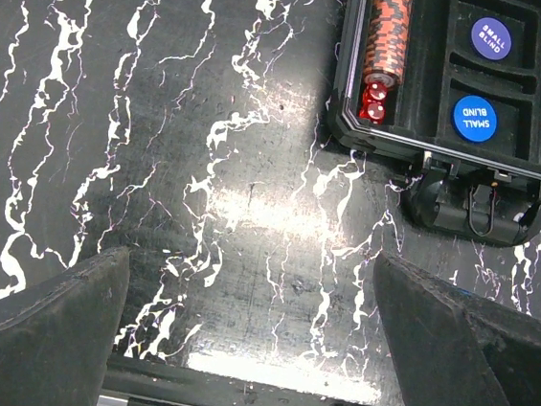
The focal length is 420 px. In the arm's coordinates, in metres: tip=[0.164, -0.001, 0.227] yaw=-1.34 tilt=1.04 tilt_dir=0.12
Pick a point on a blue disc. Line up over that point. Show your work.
Blue disc: pixel (473, 112)
Spot straight below the gripper: (204, 268)
Gap right in the image ≈ 0.265 m
Gap up in the image ≈ 0.157 m
Image right, in the arm's axes = (cos(yaw), sin(yaw)) = (cos(-1.34), sin(-1.34)) = (0.229, -0.973)
Image up, in the arm's axes = (-sin(yaw), cos(yaw)) = (0.973, 0.229)
Move = gap right · image right + gap up · image up = 0.265 · (0.229, -0.973) + 0.157 · (0.973, 0.229) = (0.213, -0.222) m
Goal = tip + move = (0.164, -0.001) + (0.213, -0.222) = (0.377, -0.223) m
Length of the move = √(0.213² + (-0.222)²) = 0.308 m
Already lined up (within 0.02 m)? 0.308 ≥ 0.02, so no
